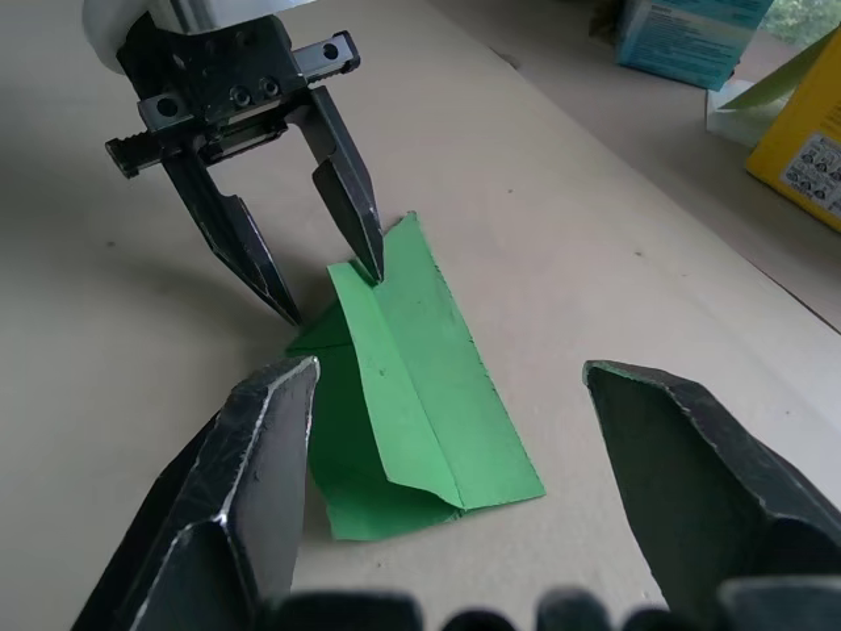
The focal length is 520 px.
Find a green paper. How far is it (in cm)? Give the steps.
Location: (415, 447)
Edge pixels: (336, 293), (443, 521)
Size in pixels = sqrt((443 - 336)**2 + (521 - 293)**2) = 252 px
Actual size ~ 8.3 cm
Depth = focal length * actual size / size in pixels = 520 * 8.3 / 252 = 17.1 cm
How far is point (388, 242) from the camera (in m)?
0.234
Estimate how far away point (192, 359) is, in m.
0.173
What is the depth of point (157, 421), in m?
0.155
